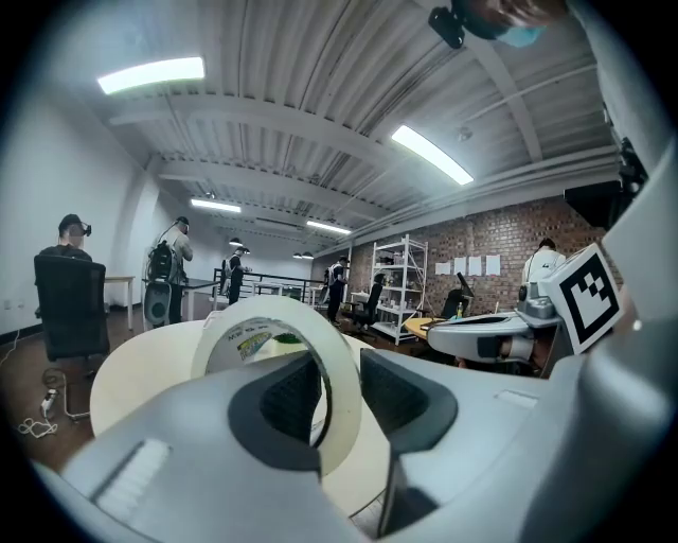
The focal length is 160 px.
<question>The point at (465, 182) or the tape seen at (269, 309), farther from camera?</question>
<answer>The point at (465, 182) is more distant.</answer>
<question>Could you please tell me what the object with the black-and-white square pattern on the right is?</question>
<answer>A fiducial marker</answer>
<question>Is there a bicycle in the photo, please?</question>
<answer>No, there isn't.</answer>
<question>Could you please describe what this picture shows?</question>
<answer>A wide-angle view from a gripper holding a roll of clear tape over a round pale table, in a large room with a brick wall, shelves and several people working in the background.</answer>
